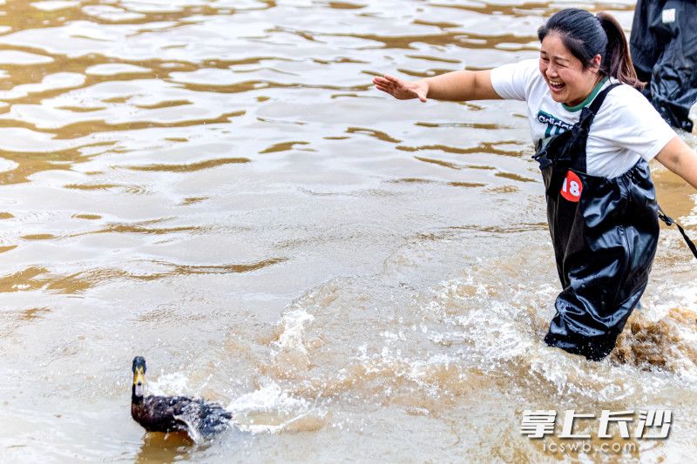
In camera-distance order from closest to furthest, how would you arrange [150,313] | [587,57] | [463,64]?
[587,57], [150,313], [463,64]

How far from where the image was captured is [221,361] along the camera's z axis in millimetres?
9077

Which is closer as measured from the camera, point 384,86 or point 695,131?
point 384,86

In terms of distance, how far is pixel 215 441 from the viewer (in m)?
7.81

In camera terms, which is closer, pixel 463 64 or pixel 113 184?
pixel 113 184

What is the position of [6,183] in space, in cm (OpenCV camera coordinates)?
(-268, -38, 1328)

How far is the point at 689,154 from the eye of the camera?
742 cm

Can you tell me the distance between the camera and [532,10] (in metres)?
23.2

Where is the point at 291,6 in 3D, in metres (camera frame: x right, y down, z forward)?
(-0.77, -3.03, 22.78)

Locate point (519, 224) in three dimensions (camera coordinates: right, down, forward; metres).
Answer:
(1.27, -0.06, 12.61)

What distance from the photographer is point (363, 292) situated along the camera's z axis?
10.6 m

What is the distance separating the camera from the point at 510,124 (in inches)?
653

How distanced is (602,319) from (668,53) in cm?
696

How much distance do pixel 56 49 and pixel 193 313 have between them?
381 inches

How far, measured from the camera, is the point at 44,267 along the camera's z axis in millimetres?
11051

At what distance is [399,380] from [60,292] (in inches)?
105

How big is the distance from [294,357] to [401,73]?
9578 mm

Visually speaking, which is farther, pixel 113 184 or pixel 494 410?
pixel 113 184

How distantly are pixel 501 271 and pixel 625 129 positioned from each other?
366 cm

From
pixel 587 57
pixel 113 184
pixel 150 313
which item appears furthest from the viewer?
pixel 113 184

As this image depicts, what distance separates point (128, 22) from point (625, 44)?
13.8m

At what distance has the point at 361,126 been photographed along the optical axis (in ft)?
53.6

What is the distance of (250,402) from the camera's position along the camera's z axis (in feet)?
27.5
